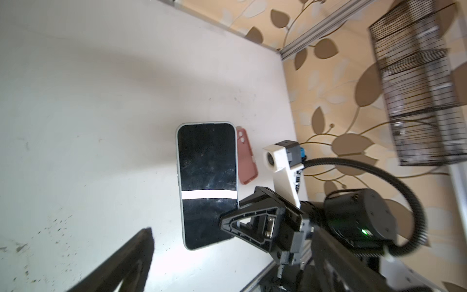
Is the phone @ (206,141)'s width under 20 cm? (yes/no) Yes
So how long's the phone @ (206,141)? 15.0 cm
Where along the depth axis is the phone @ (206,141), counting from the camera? 20.2 cm
